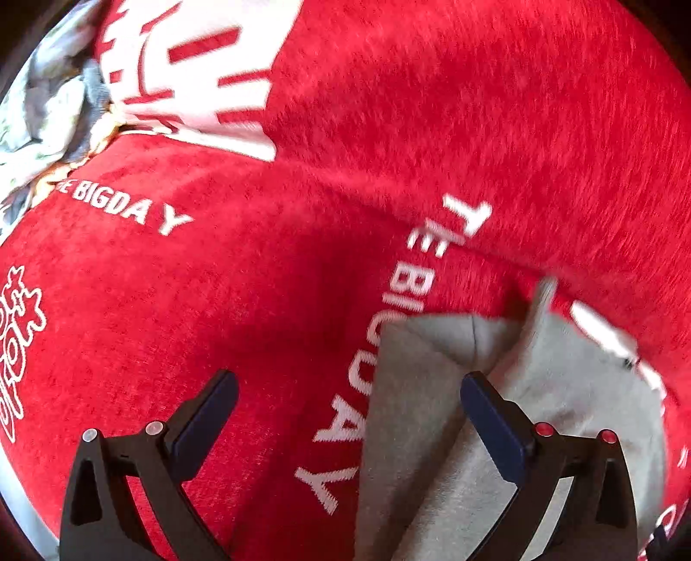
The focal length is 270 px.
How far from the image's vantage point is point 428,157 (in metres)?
0.158

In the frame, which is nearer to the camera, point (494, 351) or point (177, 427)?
point (177, 427)

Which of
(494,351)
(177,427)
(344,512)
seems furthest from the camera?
(494,351)

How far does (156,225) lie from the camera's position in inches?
6.32

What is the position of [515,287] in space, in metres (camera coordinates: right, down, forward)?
(0.141, -0.004, 0.187)

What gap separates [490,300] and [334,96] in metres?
0.186

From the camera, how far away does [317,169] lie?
0.668 feet

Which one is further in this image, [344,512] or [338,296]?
[338,296]

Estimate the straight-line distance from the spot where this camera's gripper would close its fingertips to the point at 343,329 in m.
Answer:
0.031

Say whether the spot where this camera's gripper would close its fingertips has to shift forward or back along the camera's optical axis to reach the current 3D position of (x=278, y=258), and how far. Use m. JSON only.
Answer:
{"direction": "forward", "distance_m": 0.043}

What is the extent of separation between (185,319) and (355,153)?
16.5 centimetres

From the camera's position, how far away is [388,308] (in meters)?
0.169

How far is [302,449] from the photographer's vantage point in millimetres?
127

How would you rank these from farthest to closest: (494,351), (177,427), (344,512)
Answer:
(494,351) → (344,512) → (177,427)

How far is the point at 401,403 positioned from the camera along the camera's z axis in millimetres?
130

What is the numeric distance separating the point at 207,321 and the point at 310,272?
2.93 inches

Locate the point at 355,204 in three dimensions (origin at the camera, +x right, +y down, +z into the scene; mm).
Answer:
(8, -69, 199)

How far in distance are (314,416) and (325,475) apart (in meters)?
0.036

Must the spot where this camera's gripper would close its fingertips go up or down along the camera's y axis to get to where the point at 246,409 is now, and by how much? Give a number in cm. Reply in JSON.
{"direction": "down", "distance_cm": 3.1}

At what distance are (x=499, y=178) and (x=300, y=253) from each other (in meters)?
0.147

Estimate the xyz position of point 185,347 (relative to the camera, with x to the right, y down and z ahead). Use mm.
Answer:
(-96, 33, 134)

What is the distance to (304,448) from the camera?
4.99 inches

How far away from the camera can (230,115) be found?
0.574 ft

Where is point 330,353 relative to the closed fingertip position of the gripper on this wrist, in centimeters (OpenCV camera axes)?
(-0.9, 0.2, 2.2)

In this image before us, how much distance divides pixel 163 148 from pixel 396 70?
0.795 feet

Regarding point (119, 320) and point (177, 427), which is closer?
point (177, 427)

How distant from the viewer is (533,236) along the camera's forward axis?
154 millimetres
